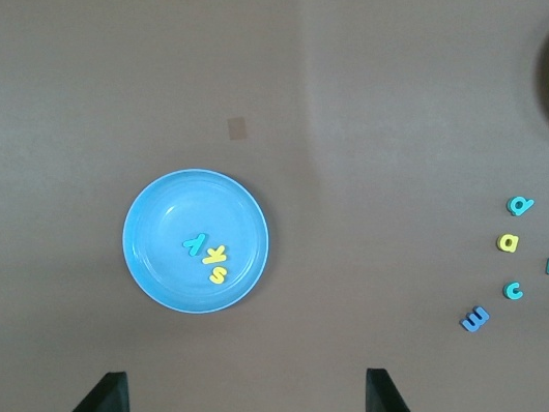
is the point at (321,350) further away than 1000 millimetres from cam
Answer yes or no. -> no
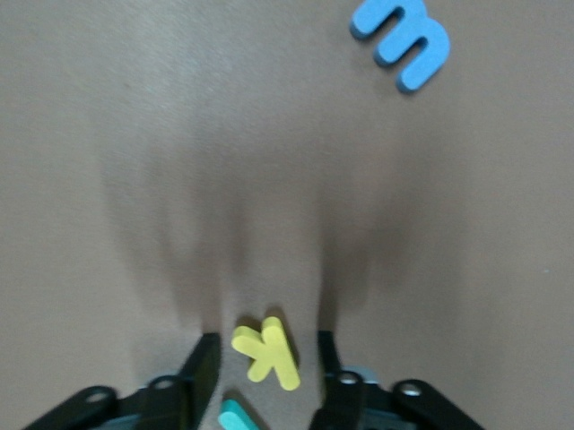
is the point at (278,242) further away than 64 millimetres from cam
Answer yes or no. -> yes
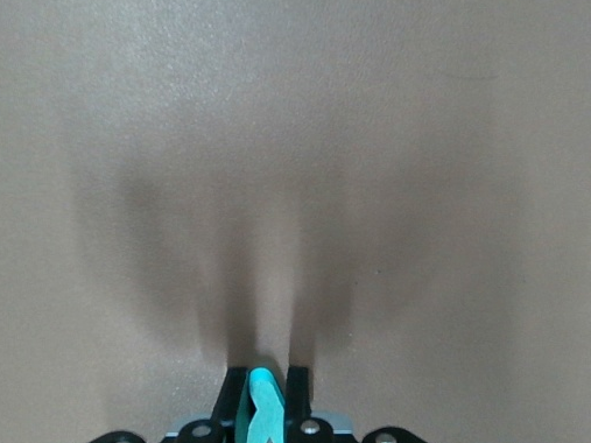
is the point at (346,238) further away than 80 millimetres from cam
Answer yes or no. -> yes
